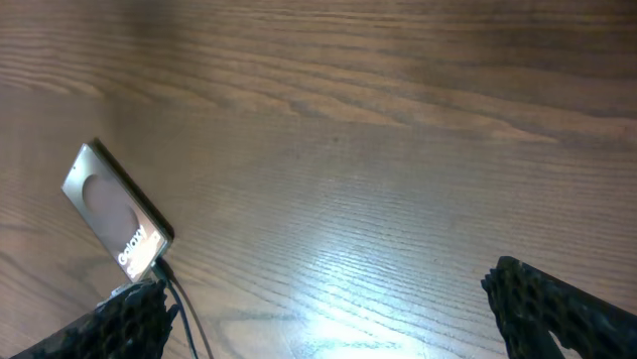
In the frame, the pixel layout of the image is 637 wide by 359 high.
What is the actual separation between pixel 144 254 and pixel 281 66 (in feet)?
0.81

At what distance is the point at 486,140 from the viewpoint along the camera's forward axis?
0.24 metres

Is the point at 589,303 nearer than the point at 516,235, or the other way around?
the point at 589,303

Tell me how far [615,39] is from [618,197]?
105mm

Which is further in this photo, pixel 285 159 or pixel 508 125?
pixel 285 159

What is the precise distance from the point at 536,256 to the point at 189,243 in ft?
1.02

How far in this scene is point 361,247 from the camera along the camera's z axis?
279 mm

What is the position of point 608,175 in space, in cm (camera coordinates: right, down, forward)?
(19.6, -0.2, 22.1)

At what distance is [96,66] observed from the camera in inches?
15.02

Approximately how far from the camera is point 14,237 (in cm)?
44.2

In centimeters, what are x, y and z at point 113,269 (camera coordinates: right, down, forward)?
(-24.1, 10.6, 38.0)

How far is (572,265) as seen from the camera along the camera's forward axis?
0.23 m

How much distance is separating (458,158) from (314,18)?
0.17 metres

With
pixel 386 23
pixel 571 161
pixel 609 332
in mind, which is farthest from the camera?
pixel 386 23

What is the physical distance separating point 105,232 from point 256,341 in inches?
8.48

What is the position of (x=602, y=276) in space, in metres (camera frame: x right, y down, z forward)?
(0.193, 0.066, 0.223)

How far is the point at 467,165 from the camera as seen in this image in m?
0.25

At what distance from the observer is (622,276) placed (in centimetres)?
21.9

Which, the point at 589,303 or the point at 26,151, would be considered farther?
the point at 26,151

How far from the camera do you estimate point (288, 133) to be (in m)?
0.30

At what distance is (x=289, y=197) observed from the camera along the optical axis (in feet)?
0.98

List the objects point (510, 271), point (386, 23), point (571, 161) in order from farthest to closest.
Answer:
point (386, 23) → point (571, 161) → point (510, 271)

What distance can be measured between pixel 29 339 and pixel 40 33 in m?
0.41
